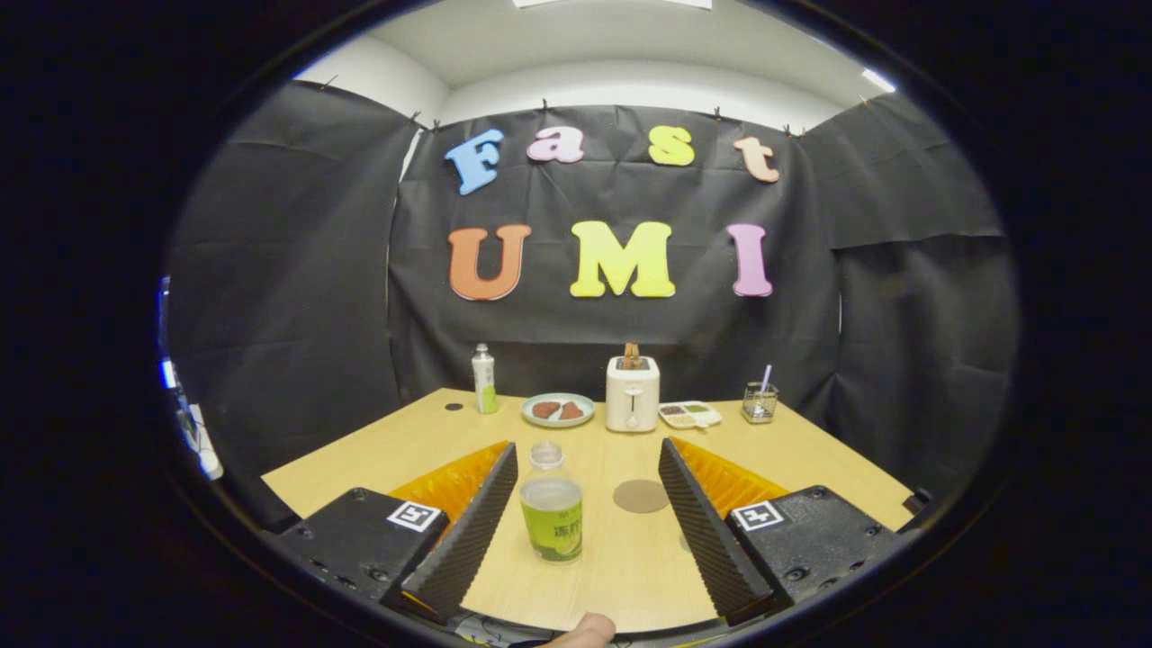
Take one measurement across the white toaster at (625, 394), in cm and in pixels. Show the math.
True size ≈ 12.3 cm
Edge pixels: (606, 394), (658, 394)
Apparent size = 658 - 606 = 52 px
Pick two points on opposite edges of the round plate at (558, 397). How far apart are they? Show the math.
True size ≈ 20.1 cm
Edge pixels: (521, 410), (593, 410)
Apparent size = 593 - 521 = 72 px
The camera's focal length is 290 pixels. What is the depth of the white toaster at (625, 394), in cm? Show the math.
Distance from the camera = focal length × true size / apparent size = 290 × 12.3 / 52 = 68.6 cm
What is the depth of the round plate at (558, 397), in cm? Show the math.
Distance from the camera = focal length × true size / apparent size = 290 × 20.1 / 72 = 81.0 cm
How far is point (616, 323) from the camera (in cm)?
93.2
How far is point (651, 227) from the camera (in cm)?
93.0
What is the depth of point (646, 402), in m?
0.648
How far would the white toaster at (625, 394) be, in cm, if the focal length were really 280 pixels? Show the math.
Distance from the camera = focal length × true size / apparent size = 280 × 12.3 / 52 = 66.2 cm
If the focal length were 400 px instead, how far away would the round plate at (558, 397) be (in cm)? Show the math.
Distance from the camera = focal length × true size / apparent size = 400 × 20.1 / 72 = 111.7 cm
